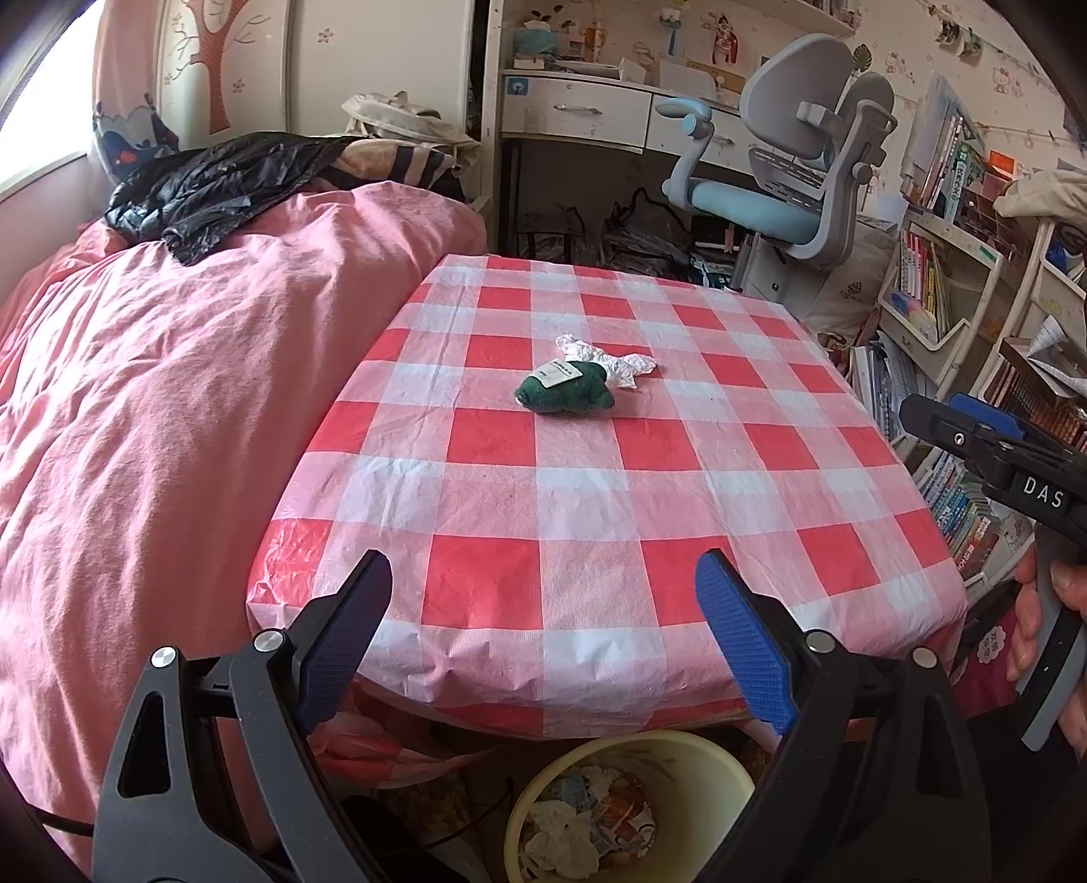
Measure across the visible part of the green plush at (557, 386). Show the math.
Physical span ≈ 6.3 cm
Endpoints: (517, 387), (605, 386)
Apparent span = sqrt((605 - 517)^2 + (387 - 386)^2) = 88 px
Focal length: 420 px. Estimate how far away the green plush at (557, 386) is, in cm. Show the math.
Depth = focal length * physical span / apparent span = 420 * 6.3 / 88 = 30.1 cm
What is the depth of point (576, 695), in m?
0.169
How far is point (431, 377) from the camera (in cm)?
32.2
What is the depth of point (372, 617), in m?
0.096
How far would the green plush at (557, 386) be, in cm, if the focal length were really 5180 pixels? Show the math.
Depth = focal length * physical span / apparent span = 5180 * 6.3 / 88 = 370.8 cm
